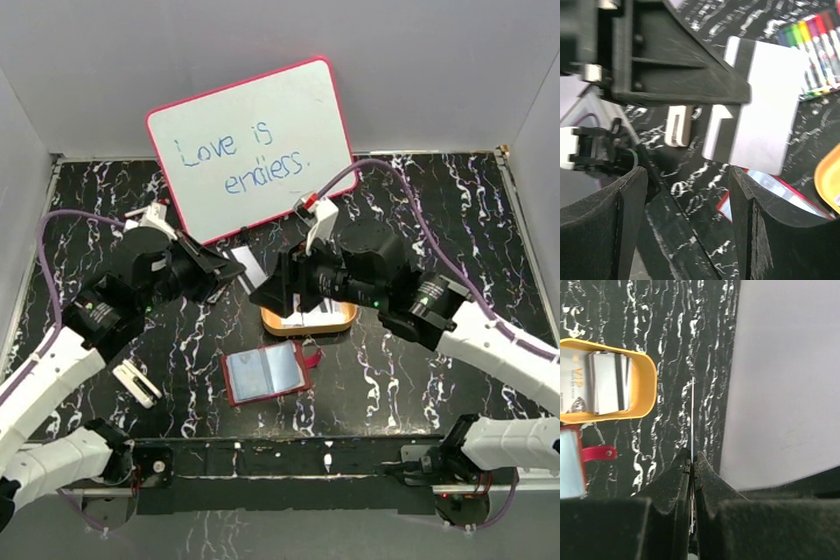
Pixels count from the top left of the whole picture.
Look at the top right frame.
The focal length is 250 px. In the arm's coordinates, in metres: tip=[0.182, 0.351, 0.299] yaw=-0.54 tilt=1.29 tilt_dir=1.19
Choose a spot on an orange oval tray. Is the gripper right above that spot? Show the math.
Orange oval tray: at (831, 166)
Where the gripper would land: (786, 213)
Gap right in the picture: about 0.072 m
Gap up in the picture: about 0.056 m
Picture right, in the arm's axes = (cos(yaw), sin(yaw)) = (cos(-0.54), sin(-0.54)) = (0.858, -0.514)
Picture up, in the arm's axes = (-sin(yaw), cos(yaw)) = (0.514, 0.858)
Move = gap right * picture right + gap up * picture up = 0.072 * (0.858, -0.514) + 0.056 * (0.514, 0.858) = (0.091, 0.011) m
Goal = tip + move = (0.182, 0.351) + (0.091, 0.011) = (0.273, 0.362) m
Length of the move = sqrt(0.091^2 + 0.011^2) = 0.092 m
Lined up (within 0.02 m)? 0.092 >= 0.02, so no
